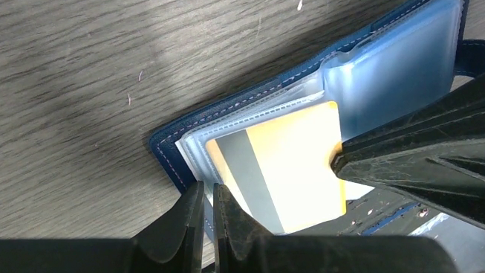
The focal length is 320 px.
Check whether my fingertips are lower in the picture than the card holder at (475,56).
yes
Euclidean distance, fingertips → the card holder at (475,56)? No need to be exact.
0.14 meters
